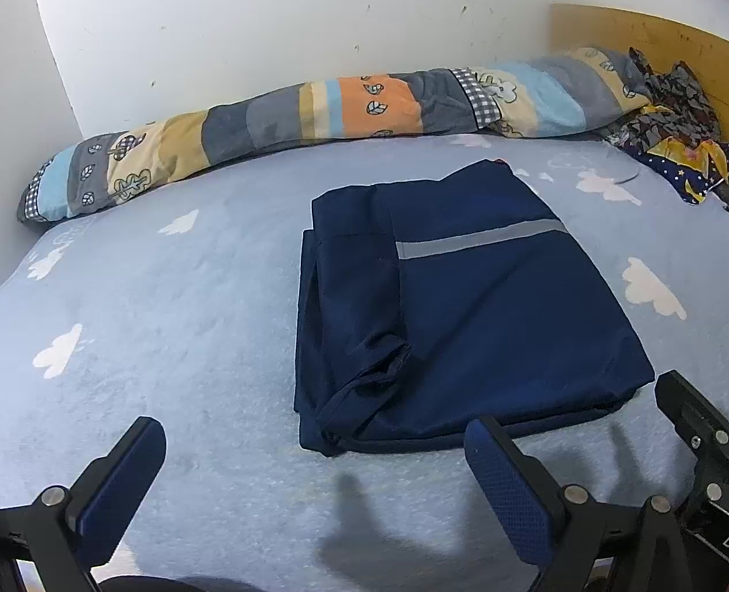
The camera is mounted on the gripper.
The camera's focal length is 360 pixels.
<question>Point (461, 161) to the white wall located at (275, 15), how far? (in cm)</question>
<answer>87.9 cm</answer>
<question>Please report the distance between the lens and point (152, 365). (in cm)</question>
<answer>28.7 cm</answer>
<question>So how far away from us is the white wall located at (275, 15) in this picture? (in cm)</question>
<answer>87.8 cm</answer>
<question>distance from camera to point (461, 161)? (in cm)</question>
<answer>58.3 cm</answer>
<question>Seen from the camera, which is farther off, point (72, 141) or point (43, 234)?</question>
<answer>Point (72, 141)</answer>
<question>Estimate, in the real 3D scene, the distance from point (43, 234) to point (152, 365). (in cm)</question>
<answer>89.1 cm</answer>
